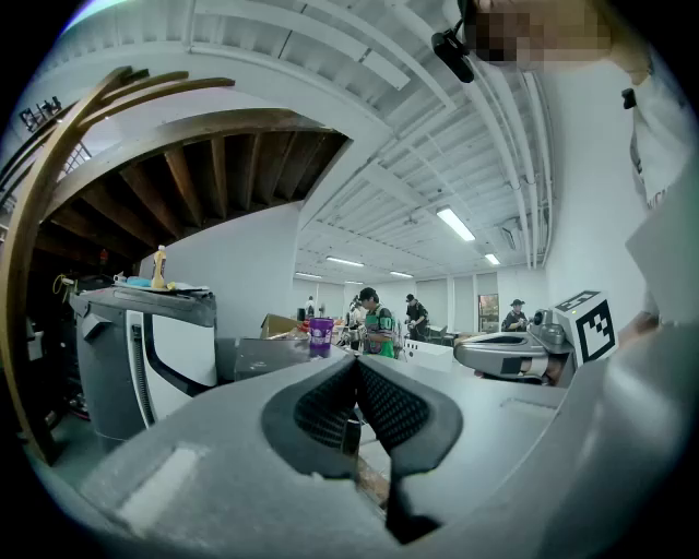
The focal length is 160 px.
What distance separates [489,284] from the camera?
4418mm

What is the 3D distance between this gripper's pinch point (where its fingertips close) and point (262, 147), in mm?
1537

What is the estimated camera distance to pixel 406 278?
19.052ft

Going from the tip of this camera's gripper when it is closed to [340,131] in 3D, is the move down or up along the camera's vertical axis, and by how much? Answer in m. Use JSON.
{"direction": "up", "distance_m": 1.137}

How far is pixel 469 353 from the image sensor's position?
0.157 metres

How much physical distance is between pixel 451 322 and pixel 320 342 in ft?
17.726

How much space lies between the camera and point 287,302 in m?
1.981

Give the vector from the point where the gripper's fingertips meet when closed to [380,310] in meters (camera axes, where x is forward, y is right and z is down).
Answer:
(1.671, 0.317, 0.330)

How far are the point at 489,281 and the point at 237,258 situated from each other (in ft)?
21.056

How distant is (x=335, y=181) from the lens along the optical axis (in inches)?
63.54

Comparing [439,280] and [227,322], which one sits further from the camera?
[439,280]

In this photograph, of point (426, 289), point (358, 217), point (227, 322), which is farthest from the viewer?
point (426, 289)

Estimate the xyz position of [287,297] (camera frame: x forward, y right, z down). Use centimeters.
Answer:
(198.7, -79.6, 27.1)

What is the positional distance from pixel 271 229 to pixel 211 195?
33.16 inches

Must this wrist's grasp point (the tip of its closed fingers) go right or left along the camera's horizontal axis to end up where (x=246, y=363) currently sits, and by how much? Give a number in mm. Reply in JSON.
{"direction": "left", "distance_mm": 439}

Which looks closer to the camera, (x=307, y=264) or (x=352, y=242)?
(x=352, y=242)

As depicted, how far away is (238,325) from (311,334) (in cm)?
117.6

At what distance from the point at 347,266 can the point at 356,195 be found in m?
3.030

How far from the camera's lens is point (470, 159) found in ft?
4.177

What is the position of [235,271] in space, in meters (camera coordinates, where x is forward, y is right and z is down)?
(1.621, -1.291, -0.052)

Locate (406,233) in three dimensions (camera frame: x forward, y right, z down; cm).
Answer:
(315.8, 111.5, -86.2)

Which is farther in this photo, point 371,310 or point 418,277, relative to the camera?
point 418,277

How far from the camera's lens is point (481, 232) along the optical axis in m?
2.654

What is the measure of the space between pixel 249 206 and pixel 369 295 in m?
1.724

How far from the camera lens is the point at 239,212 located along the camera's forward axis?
1.643 metres

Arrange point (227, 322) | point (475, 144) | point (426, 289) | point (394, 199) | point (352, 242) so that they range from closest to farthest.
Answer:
point (475, 144) < point (227, 322) < point (394, 199) < point (352, 242) < point (426, 289)

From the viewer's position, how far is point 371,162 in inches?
51.63
